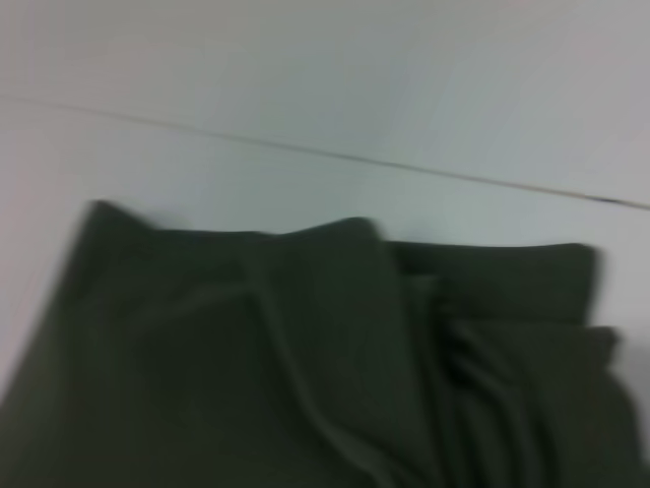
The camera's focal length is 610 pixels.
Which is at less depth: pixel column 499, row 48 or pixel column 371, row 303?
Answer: Pixel column 371, row 303.
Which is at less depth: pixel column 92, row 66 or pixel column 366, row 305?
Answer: Pixel column 366, row 305.
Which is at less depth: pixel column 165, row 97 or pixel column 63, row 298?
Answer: Pixel column 63, row 298.
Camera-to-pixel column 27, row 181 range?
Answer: 16.4 inches.
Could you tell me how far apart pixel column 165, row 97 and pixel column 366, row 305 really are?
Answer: 9.3 inches.
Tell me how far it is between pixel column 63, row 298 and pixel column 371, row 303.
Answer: 6.7 inches.
